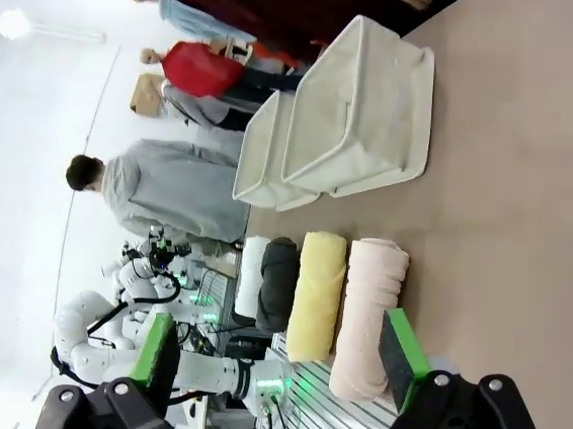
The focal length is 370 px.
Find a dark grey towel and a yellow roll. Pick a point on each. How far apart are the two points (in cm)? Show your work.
Dark grey towel: at (279, 267), depth ≈ 78.9 cm
Yellow roll: at (318, 294), depth ≈ 59.5 cm
Offset across the image ≈ 7.0 cm
Depth offset = 78.9 - 59.5 = 19.4 cm
Distance = √(offset across the image² + depth offset²) = √(7.0² + 19.4²) = 20.6 cm
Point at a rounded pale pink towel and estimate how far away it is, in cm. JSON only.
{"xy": [379, 264], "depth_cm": 45.7}
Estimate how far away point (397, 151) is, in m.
0.482
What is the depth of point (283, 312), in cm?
77.1
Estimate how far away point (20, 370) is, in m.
3.782
